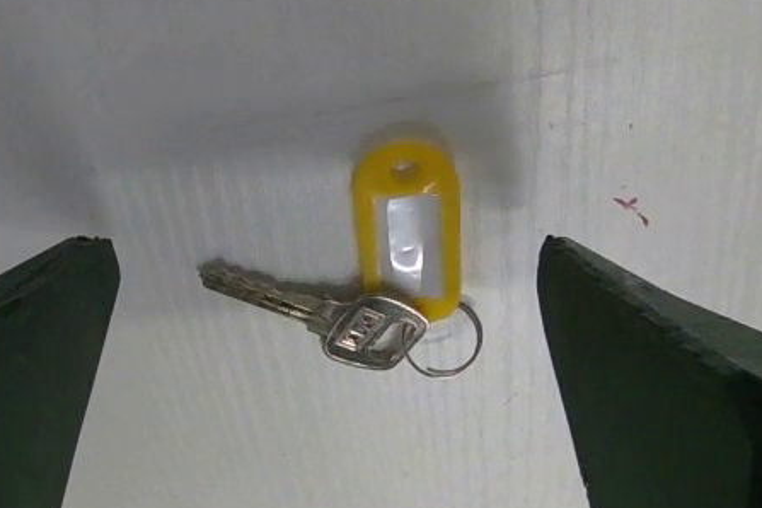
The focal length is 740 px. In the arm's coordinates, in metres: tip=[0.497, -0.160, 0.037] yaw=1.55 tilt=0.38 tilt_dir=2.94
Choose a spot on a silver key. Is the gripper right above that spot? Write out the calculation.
Silver key: pixel (370, 329)
Where the gripper would land: (318, 212)
Gap right in the picture ≈ 0.012 m
Gap up in the picture ≈ -0.033 m
Picture right, in the arm's axes = (cos(yaw), sin(yaw)) = (cos(1.55), sin(1.55)) = (0.021, 1.000)
Picture up, in the arm's axes = (-sin(yaw), cos(yaw)) = (-1.000, 0.021)
Move = gap right × picture right + gap up × picture up = 0.012 × (0.021, 1.000) + (-0.033) × (-1.000, 0.021) = (0.033, 0.011) m
Target = tip + move = (0.497, -0.160) + (0.033, 0.011) = (0.530, -0.149) m
Length of the move = √(0.033² + 0.011²) = 0.035 m
Lined up (within 0.02 m)? 0.035 ≥ 0.02, so no
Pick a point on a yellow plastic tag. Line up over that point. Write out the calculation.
Yellow plastic tag: pixel (406, 178)
Where the gripper would land: (318, 212)
Gap right in the picture ≈ 0.019 m
Gap up in the picture ≈ 0.009 m
Picture right, in the arm's axes = (cos(yaw), sin(yaw)) = (cos(1.55), sin(1.55)) = (0.021, 1.000)
Picture up, in the arm's axes = (-sin(yaw), cos(yaw)) = (-1.000, 0.021)
Move = gap right × picture right + gap up × picture up = 0.019 × (0.021, 1.000) + 0.009 × (-1.000, 0.021) = (-0.009, 0.019) m
Target = tip + move = (0.497, -0.160) + (-0.009, 0.019) = (0.488, -0.141) m
Length of the move = √((-0.009)² + 0.019²) = 0.021 m
Already lined up (within 0.02 m)? 0.021 ≥ 0.02, so no
